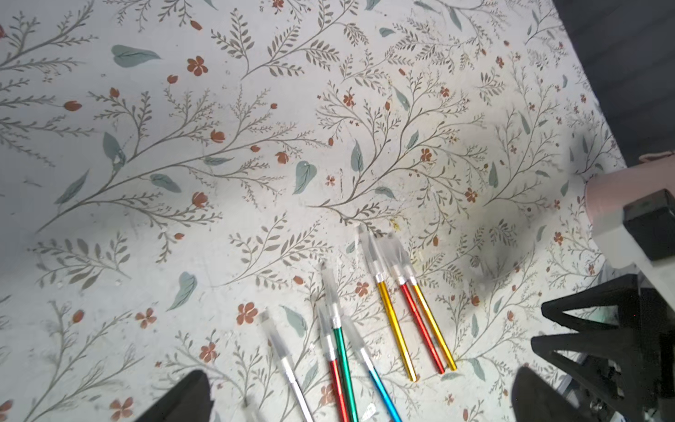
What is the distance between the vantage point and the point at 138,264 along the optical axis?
234 millimetres

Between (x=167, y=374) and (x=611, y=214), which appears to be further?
(x=167, y=374)

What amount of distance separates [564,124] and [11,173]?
24.90 inches

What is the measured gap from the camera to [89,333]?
0.217 m

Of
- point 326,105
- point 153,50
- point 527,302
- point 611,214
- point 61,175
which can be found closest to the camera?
point 611,214

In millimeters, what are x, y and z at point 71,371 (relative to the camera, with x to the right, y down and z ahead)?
(-170, 96, 211)

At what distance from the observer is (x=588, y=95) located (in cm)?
50.7

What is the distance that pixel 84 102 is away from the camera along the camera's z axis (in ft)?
0.783

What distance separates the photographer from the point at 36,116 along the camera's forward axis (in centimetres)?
22.7

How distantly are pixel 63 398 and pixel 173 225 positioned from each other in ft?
0.386

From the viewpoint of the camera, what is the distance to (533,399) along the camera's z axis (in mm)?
80

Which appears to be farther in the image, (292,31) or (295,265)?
(292,31)

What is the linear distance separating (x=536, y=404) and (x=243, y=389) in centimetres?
22.1

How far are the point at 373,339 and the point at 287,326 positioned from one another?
0.083 metres

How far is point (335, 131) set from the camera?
0.312 metres

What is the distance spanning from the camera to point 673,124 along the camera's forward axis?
48.7cm

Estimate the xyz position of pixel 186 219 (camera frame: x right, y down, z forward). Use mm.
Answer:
(-117, 6, 250)

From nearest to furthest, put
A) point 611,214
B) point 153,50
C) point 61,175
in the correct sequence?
point 611,214 → point 61,175 → point 153,50

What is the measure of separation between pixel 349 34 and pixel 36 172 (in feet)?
0.960

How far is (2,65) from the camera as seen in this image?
0.739 feet

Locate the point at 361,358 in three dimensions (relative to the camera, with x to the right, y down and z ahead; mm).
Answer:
(22, 123, 276)

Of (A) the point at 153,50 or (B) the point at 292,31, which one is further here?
(B) the point at 292,31

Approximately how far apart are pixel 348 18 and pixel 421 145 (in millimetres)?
156
